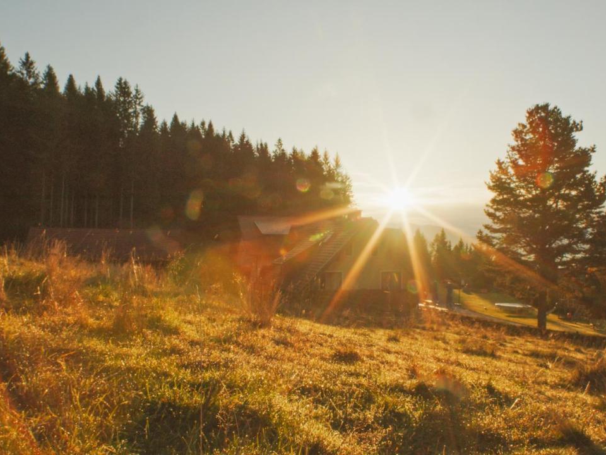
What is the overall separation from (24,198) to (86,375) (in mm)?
44285

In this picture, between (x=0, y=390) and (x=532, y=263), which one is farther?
(x=532, y=263)

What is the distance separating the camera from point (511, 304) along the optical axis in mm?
54701

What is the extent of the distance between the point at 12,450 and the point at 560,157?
29.1 m

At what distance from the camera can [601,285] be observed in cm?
2309

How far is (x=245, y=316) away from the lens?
8.19 m

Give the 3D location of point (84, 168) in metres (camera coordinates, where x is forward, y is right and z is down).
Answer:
(50.79, -26.92, -7.31)

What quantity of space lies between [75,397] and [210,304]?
6.29 meters

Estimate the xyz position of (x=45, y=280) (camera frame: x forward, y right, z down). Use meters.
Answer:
(7.01, -4.34, 0.90)

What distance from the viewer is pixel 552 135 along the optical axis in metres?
24.4

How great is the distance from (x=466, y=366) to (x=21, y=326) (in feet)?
24.4

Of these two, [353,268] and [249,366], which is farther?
[353,268]

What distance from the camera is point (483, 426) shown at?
4.21 metres

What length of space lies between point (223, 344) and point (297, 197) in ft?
186

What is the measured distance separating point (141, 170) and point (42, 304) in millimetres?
52084

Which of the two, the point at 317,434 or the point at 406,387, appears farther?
the point at 406,387

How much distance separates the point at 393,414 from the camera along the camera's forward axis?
14.1 ft

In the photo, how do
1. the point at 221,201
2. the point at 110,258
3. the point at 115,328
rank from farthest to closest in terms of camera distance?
the point at 221,201, the point at 110,258, the point at 115,328

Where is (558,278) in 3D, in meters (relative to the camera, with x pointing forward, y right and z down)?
(23.61, 16.19, 3.22)

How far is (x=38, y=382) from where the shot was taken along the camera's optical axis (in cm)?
350

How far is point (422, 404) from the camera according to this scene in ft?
15.0

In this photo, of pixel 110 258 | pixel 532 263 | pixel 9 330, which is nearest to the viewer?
pixel 9 330

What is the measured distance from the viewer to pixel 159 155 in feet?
188
